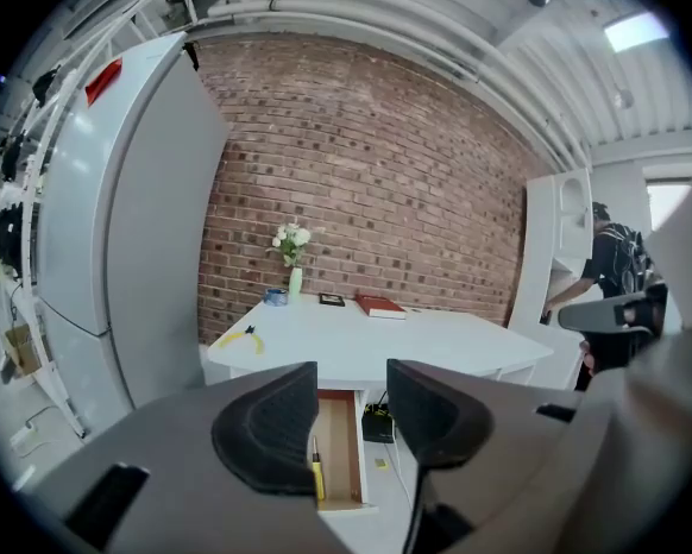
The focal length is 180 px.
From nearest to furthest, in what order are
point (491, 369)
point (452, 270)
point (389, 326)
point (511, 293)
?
point (491, 369)
point (389, 326)
point (452, 270)
point (511, 293)

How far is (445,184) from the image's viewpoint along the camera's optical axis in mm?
926

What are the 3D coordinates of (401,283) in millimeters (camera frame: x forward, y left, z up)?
(955, -303, -36)

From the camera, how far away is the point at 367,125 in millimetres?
802

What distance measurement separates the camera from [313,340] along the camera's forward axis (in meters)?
0.415

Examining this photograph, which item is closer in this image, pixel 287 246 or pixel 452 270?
pixel 287 246

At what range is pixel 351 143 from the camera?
80.5 cm

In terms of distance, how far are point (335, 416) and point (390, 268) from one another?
72.3 cm

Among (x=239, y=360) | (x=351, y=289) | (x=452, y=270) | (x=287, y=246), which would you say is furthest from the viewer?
(x=452, y=270)

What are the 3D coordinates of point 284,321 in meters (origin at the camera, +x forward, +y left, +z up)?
(0.490, 0.174, -0.126)

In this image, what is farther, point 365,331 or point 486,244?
point 486,244

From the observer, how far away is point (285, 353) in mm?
334

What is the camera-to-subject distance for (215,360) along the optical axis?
10.50 inches

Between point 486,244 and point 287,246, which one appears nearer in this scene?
point 287,246

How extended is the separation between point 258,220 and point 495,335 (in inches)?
47.74

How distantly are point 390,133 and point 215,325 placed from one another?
4.580ft

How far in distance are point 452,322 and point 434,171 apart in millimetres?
858

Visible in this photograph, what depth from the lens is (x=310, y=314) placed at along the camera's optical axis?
1.938 feet

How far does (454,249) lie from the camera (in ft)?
3.257

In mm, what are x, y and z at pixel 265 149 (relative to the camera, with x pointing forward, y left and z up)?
(739, 399, 628)

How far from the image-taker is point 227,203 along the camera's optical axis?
0.747 metres

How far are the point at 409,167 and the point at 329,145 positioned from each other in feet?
1.459

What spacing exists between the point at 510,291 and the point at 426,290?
90.7 centimetres
